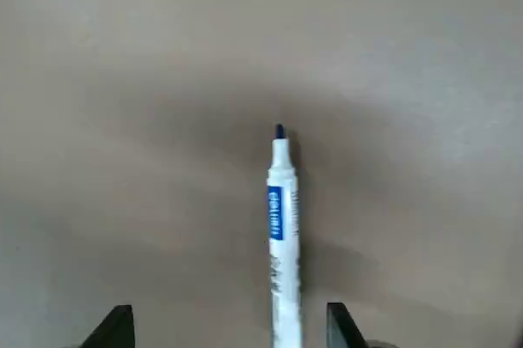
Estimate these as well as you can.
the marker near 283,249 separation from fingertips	39 mm.
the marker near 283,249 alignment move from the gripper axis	Right by 25 mm, up by 21 mm.
